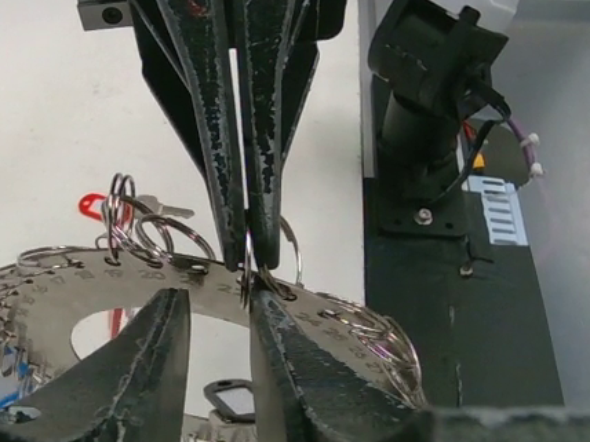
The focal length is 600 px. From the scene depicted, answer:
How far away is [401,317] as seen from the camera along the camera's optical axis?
0.442m

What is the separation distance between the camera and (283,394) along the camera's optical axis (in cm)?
8.8

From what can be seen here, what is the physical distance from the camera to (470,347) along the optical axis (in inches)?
16.98

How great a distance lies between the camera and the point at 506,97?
1.949ft

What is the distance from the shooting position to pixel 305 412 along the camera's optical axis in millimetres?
75

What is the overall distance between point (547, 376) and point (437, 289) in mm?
91

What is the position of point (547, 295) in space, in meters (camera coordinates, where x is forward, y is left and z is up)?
(0.464, -0.184, -0.055)

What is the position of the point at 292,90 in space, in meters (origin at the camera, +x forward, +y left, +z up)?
(0.166, 0.001, 0.036)

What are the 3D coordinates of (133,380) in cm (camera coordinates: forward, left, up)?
(8.6, 2.4, -2.4)

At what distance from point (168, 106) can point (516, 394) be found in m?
0.342

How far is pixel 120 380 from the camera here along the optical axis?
0.279 ft

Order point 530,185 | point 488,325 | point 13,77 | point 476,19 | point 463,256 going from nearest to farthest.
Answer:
point 476,19 < point 488,325 < point 463,256 < point 530,185 < point 13,77

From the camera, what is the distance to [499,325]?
1.456ft

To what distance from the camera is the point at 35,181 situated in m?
0.493

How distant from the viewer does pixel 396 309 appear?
0.444 meters

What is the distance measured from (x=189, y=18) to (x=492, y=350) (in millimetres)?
372

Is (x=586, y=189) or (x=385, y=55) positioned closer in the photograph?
(x=385, y=55)

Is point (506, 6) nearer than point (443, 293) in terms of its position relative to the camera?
Yes

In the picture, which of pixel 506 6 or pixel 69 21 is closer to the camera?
pixel 506 6

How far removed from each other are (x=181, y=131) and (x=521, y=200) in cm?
41.9

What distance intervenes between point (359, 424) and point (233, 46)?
0.284 ft

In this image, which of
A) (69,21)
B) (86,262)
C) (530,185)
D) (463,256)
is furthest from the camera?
(69,21)

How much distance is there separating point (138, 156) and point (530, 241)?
13.01 inches
